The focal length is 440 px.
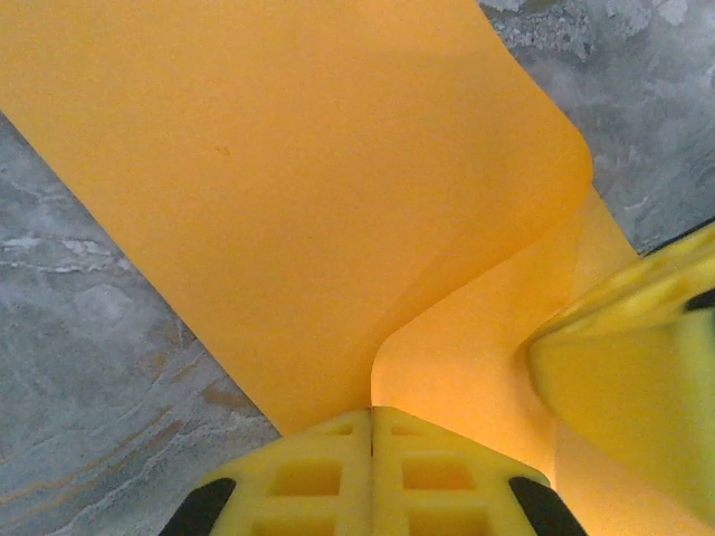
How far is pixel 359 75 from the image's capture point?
9.6 cm

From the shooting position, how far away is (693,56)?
12.7 centimetres

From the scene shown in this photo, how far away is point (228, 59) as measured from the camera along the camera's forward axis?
8.8cm

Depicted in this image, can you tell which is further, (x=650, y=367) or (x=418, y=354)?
(x=418, y=354)

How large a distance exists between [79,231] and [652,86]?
0.15m

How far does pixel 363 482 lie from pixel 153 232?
5.9 cm

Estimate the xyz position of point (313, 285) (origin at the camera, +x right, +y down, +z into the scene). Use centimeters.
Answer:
(-1.0, 0.3, 9.2)

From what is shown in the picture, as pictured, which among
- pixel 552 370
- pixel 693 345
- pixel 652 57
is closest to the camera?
pixel 693 345

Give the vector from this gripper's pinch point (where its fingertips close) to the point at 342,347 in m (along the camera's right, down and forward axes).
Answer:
(-0.006, -0.018, 0.001)

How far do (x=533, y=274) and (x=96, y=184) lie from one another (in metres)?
0.10

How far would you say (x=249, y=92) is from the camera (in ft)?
0.29

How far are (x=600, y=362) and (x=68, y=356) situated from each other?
95mm

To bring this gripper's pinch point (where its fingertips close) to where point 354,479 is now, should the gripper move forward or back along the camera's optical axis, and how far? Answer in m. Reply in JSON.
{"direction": "back", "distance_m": 0.030}

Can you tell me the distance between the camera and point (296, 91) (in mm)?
92

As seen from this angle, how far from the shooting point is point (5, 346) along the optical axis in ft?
0.25

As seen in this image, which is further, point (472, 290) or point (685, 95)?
point (685, 95)

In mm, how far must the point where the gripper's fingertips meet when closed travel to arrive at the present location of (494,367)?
33

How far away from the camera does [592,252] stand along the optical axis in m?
0.11

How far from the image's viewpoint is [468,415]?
0.10 metres

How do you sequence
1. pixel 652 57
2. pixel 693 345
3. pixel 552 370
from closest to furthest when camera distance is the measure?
1. pixel 693 345
2. pixel 552 370
3. pixel 652 57

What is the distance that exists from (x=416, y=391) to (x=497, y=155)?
59 mm

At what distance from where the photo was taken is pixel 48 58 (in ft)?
0.26

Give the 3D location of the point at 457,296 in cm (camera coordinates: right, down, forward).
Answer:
(2.2, 0.6, 10.1)

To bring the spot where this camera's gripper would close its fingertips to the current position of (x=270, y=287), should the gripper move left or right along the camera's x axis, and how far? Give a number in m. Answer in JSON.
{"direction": "left", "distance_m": 0.020}

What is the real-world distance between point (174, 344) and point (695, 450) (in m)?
0.09

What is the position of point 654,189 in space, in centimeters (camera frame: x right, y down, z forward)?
(8.2, -2.2, 12.2)

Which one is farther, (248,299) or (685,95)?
(685,95)
